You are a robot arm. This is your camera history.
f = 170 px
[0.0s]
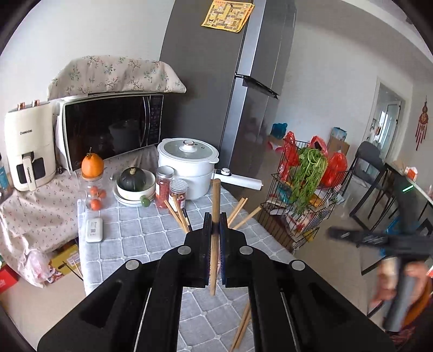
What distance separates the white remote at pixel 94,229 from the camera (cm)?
38.7

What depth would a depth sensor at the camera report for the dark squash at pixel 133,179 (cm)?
52.8

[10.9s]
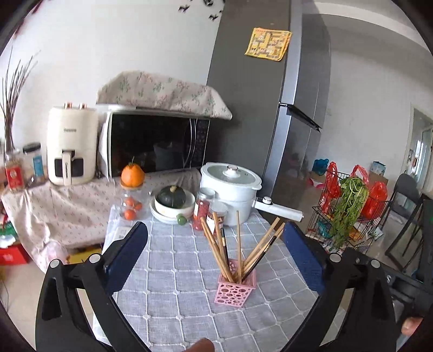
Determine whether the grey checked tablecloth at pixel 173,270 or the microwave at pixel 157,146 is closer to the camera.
grey checked tablecloth

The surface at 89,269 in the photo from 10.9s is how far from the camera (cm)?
5.3

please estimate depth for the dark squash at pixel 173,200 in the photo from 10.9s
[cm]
56.2

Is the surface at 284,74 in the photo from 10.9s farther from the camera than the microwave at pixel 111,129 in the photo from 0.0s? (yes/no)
Yes.

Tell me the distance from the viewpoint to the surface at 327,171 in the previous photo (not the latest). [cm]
51.8

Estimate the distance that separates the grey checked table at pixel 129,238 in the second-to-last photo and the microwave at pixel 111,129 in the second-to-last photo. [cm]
40.2

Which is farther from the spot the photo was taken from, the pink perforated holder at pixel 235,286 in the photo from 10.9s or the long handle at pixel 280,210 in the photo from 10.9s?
long handle

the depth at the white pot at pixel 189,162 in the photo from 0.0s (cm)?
54.6

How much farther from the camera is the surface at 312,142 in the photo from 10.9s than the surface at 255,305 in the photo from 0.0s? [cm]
100.9

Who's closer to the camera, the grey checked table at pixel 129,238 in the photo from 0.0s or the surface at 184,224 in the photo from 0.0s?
surface at 184,224 in the photo from 0.0s

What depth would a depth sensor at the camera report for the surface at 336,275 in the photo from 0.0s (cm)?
71.3

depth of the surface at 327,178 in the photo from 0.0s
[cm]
51.1

